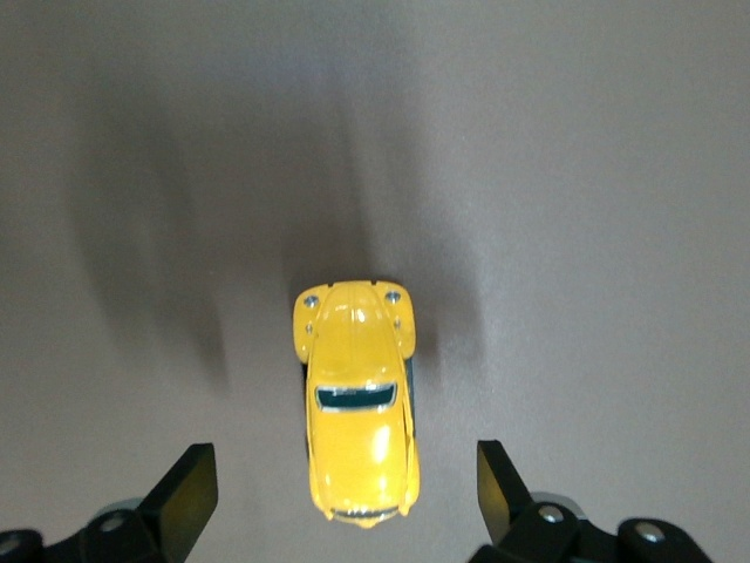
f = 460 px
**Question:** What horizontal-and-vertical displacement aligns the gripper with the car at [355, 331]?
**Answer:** 0.1 in to the right, 1.8 in up

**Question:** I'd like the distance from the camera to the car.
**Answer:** 6.0 in

